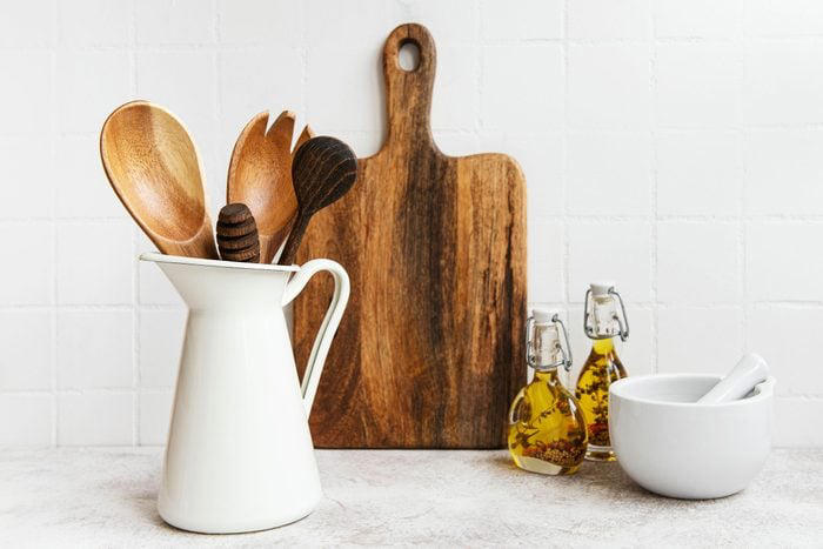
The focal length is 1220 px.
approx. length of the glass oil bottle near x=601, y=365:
16.9 centimeters
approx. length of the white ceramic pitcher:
21.6 centimeters
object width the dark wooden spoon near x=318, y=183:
4.6 centimeters
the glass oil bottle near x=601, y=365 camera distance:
117.6 centimeters
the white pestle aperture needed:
2.5 centimeters
